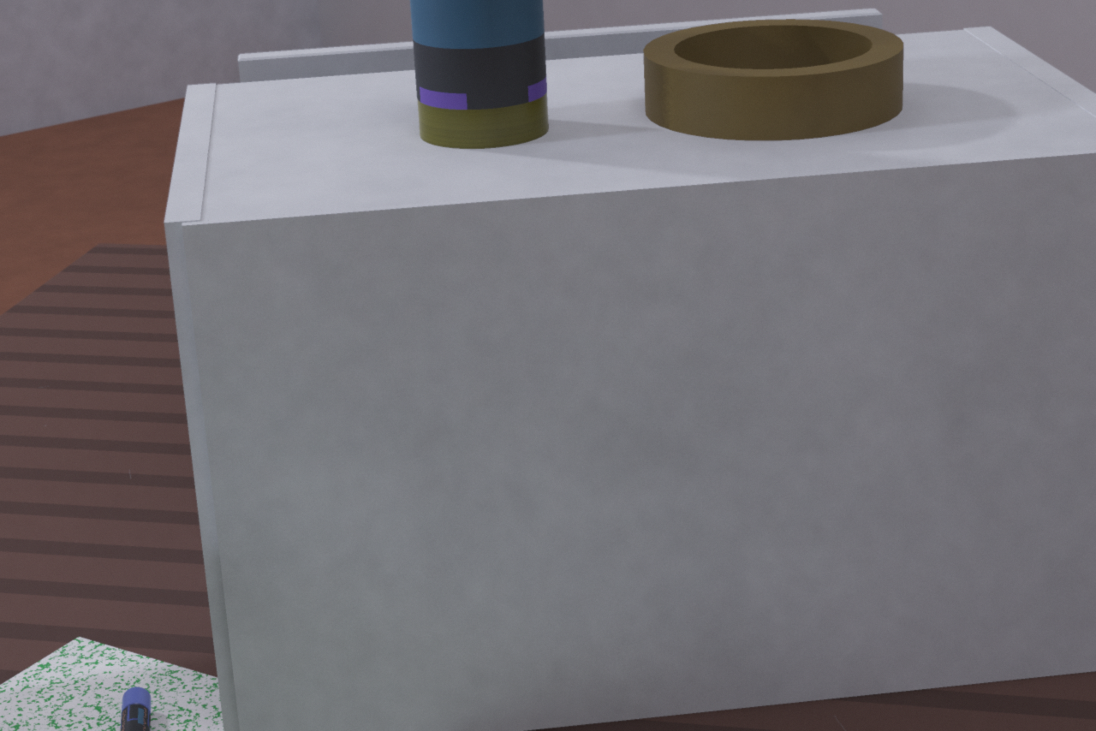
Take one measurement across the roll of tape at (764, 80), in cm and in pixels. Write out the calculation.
Real size ≈ 9.7 cm
Edges: (644, 80), (902, 80)
Apparent size = 902 - 644 = 258 px
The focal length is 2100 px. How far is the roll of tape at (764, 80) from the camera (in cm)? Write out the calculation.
Depth = focal length · real size / apparent size = 2100 · 9.7 / 258 = 79.0 cm
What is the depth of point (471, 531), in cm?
75.8
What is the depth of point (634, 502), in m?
0.762
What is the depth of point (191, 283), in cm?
71.2
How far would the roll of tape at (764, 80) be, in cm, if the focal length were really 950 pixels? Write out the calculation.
Depth = focal length · real size / apparent size = 950 · 9.7 / 258 = 35.7 cm
